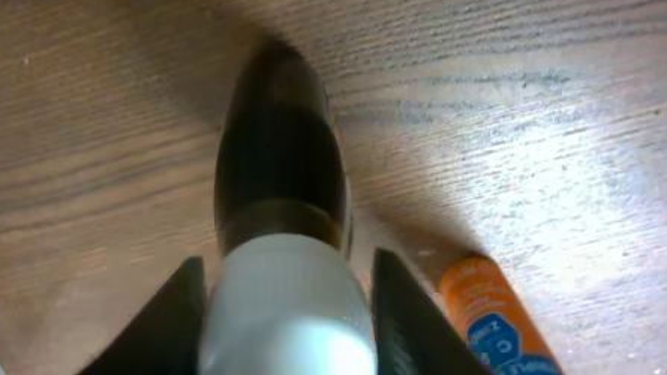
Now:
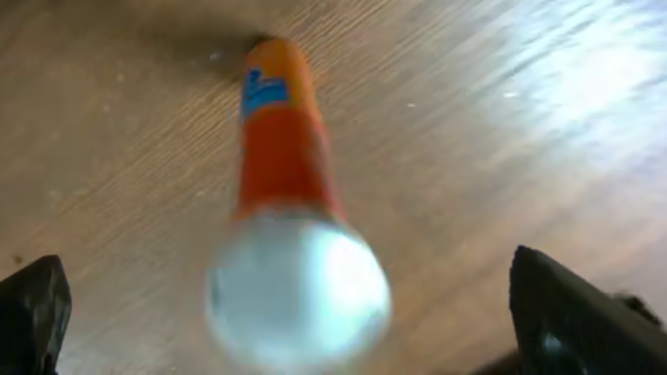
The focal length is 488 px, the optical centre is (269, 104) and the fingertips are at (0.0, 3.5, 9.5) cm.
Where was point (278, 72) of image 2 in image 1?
[537, 342]
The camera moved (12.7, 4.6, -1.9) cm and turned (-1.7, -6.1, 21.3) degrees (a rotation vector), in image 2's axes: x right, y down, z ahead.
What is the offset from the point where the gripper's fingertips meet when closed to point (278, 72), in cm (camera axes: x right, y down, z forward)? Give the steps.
Same point in image 1: (537, 342)
Lens distortion: small
With the camera's turn undone = (537, 342) rotated by (1.7, 6.1, -21.3) degrees = (677, 212)
Shift in x = 677 - 278 = 399 px
Pixels from centre = 677 - 269 = 408 px
Depth = (focal length * move right - pixels from centre * move ahead) / shift = (488 * 12.7 - 408 * (-1.9)) / 399 = (6197.6 - (-775.2)) / 399 = 6972.8 / 399 = 17.5 cm
Right of the camera = (x - centre x) * depth / focal length = (278 - 269) * 17.5 / 488 = 0.3 cm
Down from the camera = (y - centre y) * depth / focal length = (72 - 104) * 17.5 / 488 = -1.1 cm
From the fingertips = (right, down, depth) - fingertips = (0.3, -1.1, 17.5) - (0.0, 3.5, 9.5) = (0.3, -4.6, 8.0) cm
If I closed now, would that point be between the fingertips? no
